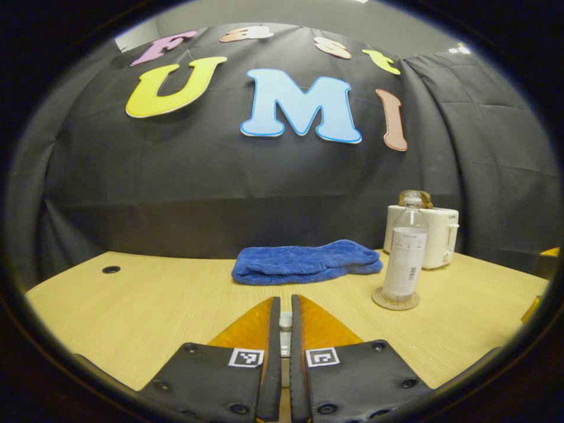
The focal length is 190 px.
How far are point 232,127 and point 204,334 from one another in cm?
54.4

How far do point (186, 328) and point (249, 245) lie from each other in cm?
34.0

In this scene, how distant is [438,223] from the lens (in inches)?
12.96

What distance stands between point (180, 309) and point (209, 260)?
0.259 m

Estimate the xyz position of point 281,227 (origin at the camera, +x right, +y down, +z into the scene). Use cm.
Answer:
(-0.2, 5.1, 52.1)

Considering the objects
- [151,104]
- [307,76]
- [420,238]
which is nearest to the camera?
[420,238]

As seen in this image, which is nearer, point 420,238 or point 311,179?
point 420,238

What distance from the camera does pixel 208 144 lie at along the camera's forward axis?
468mm

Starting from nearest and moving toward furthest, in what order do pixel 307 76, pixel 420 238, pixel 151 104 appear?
pixel 420 238
pixel 151 104
pixel 307 76

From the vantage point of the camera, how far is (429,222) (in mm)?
348

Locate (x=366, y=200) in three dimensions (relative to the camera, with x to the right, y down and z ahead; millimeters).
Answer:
(271, -43, 557)

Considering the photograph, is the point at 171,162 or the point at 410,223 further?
the point at 171,162

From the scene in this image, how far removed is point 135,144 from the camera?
418 millimetres

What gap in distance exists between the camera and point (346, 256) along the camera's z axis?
427 millimetres

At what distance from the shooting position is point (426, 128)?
1.928ft

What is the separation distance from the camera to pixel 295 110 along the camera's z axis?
19.92 inches

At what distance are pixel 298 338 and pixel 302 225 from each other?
1.501 feet

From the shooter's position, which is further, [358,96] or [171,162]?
[358,96]

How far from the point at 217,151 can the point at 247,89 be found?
26.6cm

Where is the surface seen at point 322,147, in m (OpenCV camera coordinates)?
(0.121, -0.218, 0.521)

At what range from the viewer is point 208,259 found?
0.496 metres

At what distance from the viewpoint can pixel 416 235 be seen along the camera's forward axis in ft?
0.741

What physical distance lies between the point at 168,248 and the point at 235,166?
33.5cm
